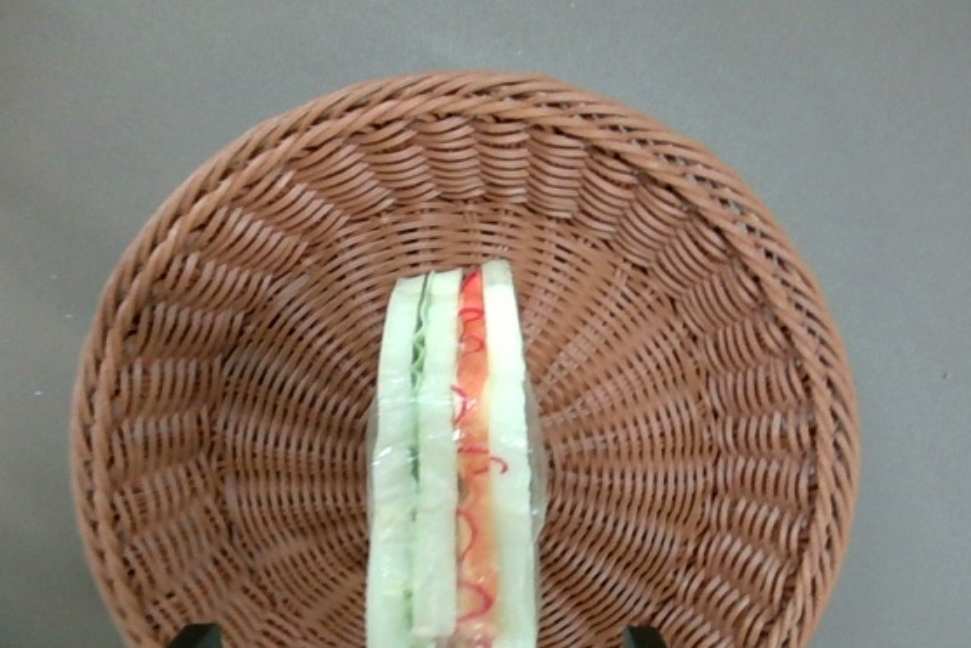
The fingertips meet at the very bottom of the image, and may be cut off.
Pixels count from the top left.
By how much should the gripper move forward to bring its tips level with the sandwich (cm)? 5.0 centimeters.
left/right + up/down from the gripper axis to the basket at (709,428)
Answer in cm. Right: 11.3 centimeters and up: 2.7 centimeters.
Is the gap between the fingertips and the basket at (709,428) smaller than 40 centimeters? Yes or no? Yes.
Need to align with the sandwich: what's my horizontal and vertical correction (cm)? Right: 0.4 centimeters and up: 2.8 centimeters.
